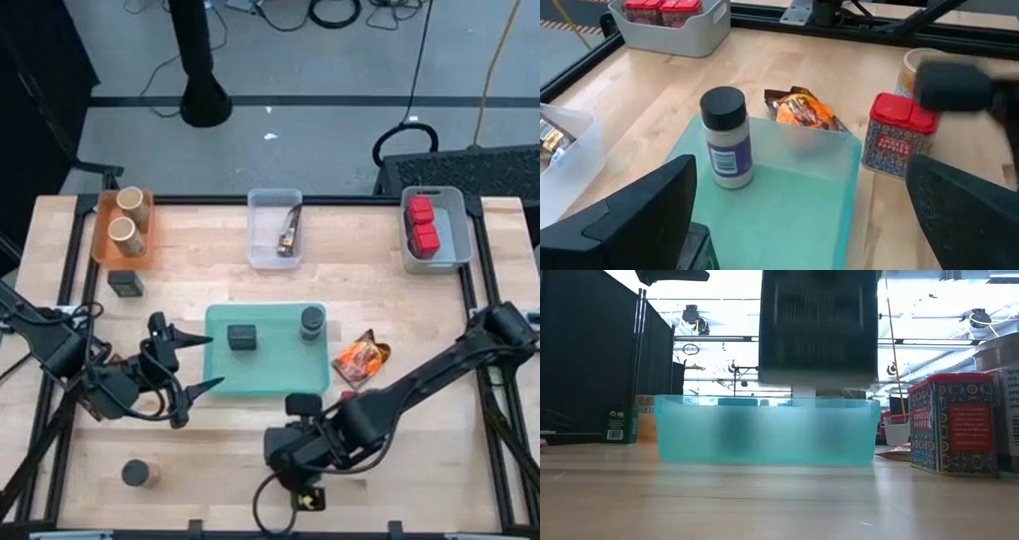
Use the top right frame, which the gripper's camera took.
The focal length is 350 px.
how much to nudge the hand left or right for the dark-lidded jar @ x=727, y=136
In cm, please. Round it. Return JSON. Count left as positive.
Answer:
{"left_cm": 5}
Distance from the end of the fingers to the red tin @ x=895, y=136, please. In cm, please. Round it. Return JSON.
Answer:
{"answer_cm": 28}
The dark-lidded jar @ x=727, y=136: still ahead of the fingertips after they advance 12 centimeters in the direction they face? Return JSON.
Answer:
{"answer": true}
